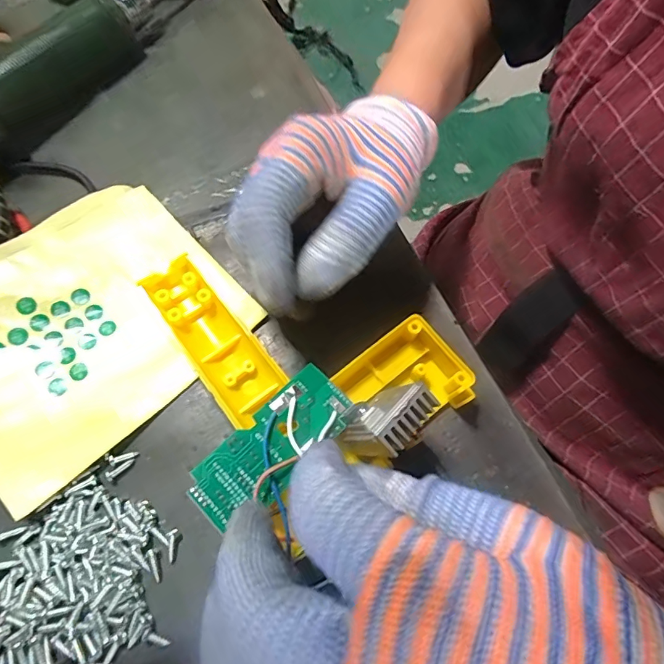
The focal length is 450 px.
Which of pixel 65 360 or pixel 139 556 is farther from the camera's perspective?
pixel 65 360

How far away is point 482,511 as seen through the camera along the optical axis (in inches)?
5.30

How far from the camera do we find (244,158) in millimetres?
301

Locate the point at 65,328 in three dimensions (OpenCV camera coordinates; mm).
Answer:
(-143, -2, 236)

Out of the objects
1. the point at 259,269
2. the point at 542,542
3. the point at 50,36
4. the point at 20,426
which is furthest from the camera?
the point at 50,36

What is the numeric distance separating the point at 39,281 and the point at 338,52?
1513mm

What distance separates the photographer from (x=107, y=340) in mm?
239

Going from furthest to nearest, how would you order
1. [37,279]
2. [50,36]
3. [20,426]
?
1. [50,36]
2. [37,279]
3. [20,426]

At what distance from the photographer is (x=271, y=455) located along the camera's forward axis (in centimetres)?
19.4

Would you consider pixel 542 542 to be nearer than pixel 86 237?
Yes

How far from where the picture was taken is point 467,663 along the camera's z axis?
95 mm

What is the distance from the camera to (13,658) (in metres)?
0.189

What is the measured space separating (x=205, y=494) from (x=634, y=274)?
223 mm

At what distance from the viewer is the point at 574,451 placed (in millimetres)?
324

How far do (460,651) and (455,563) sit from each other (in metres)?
0.017

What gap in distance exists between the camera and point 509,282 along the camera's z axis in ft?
1.048

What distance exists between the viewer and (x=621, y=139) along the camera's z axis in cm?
19.6

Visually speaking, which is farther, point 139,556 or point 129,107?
point 129,107

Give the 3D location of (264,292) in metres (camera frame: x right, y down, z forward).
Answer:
(-0.029, -0.017, 0.189)

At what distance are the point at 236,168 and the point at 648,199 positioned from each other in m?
0.232

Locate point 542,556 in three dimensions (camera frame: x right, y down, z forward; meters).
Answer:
(0.054, 0.057, 0.117)

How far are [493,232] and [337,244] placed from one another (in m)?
0.195

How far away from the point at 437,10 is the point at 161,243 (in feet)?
0.725
